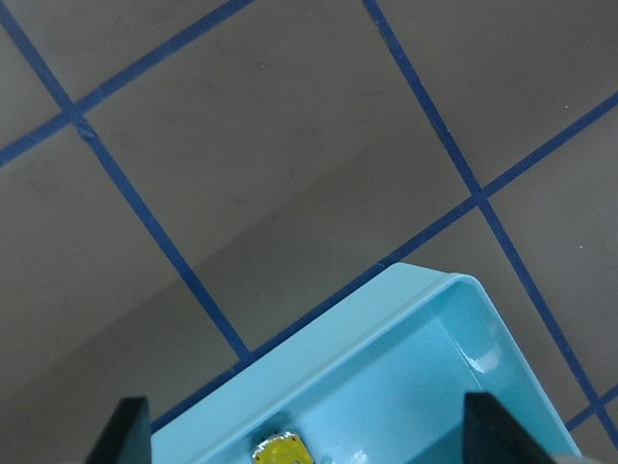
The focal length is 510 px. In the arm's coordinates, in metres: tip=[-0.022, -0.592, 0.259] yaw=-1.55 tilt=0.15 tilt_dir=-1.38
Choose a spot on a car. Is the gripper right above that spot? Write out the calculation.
Car: at (282, 461)
Spot straight below the gripper: (233, 270)
Gap right in the image ~ 0.034 m
Gap up in the image ~ -0.151 m
Image right, in the arm's axes = (cos(yaw), sin(yaw)) = (cos(-1.55), sin(-1.55)) = (0.021, -1.000)
Image up, in the arm's axes = (-sin(yaw), cos(yaw)) = (1.000, 0.021)
Move = gap right * image right + gap up * image up = 0.034 * (0.021, -1.000) + (-0.151) * (1.000, 0.021) = (-0.150, -0.037) m
Target = tip + move = (-0.022, -0.592) + (-0.150, -0.037) = (-0.172, -0.629) m
Length of the move = sqrt((-0.150)**2 + (-0.037)**2) = 0.154 m
Lined up (within 0.02 m)? 0.154 >= 0.02, so no
